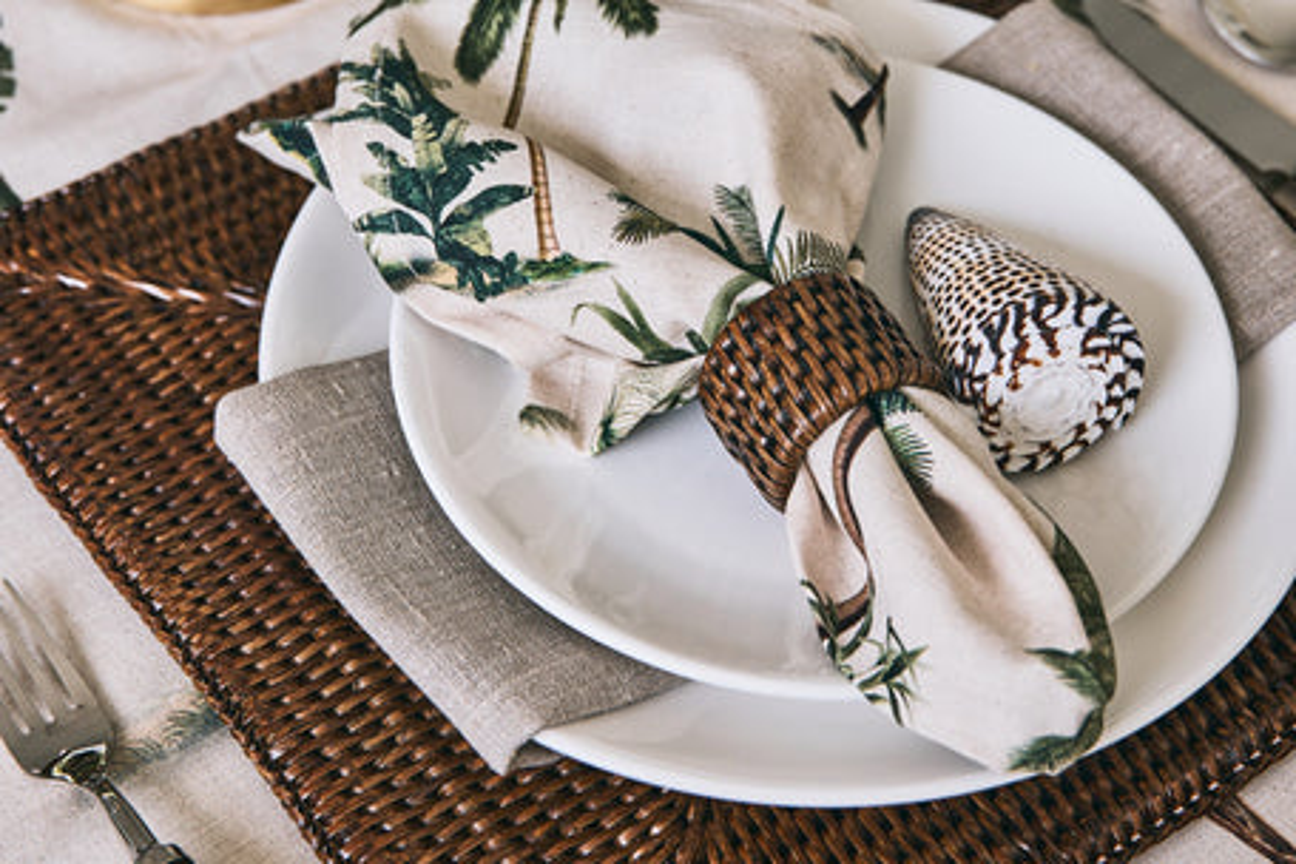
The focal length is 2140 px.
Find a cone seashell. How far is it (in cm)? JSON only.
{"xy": [1021, 342], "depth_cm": 52.5}
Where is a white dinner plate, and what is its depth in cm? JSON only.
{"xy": [697, 504], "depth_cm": 53.7}
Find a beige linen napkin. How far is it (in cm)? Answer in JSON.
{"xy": [416, 564], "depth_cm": 53.6}
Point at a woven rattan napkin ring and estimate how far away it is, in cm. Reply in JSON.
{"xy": [802, 373], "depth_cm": 50.6}
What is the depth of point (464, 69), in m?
0.575
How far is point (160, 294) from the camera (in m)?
0.618
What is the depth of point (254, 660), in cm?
53.8
